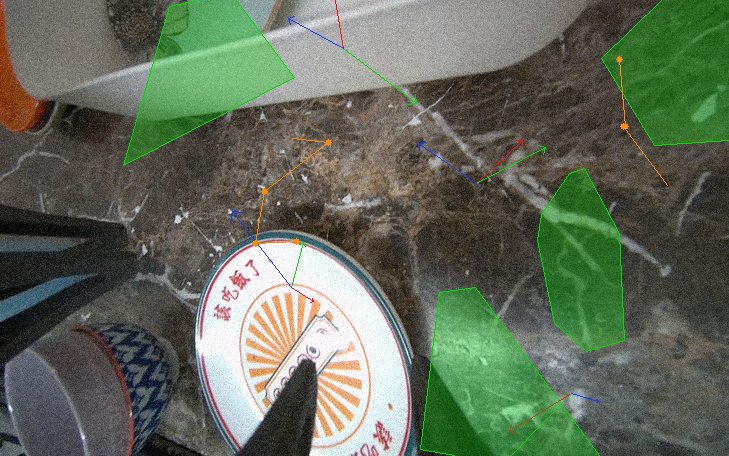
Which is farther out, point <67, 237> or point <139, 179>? Point <139, 179>.
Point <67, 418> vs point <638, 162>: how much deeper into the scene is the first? ~49 millimetres.
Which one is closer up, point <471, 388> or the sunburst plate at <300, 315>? Point <471, 388>.
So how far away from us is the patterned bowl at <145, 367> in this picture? ~209 millimetres.
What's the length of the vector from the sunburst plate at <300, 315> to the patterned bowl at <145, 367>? ~144 millimetres.
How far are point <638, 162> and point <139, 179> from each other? ~383 millimetres.
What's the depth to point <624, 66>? ~118 millimetres.
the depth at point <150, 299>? ~267 millimetres.
